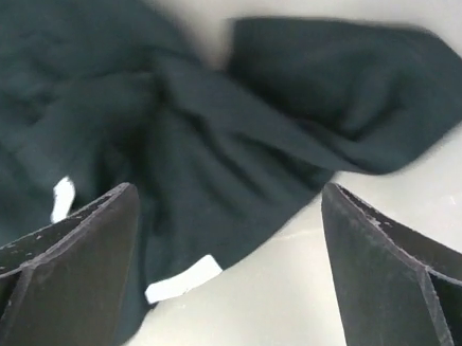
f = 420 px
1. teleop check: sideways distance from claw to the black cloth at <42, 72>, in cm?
I'd say 14.3 centimeters to the left.
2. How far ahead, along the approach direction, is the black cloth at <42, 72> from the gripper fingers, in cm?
15.4 centimeters more.
